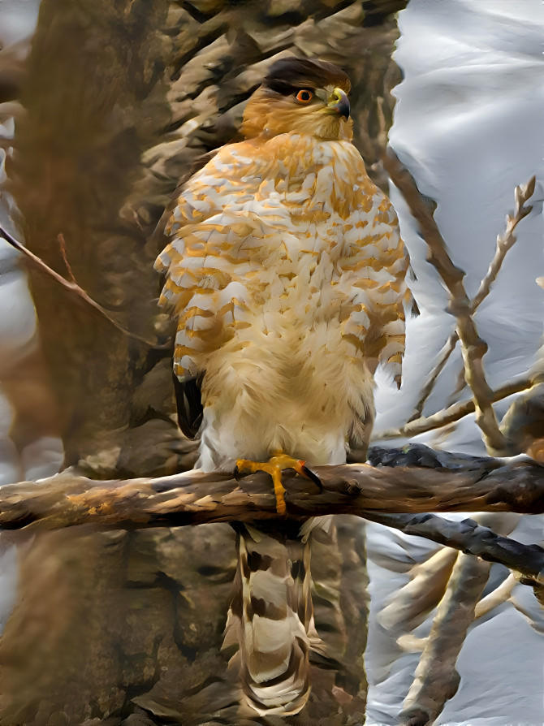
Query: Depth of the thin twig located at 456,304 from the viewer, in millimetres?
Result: Approx. 637 mm.
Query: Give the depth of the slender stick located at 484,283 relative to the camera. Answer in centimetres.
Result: Approx. 63.4 cm.
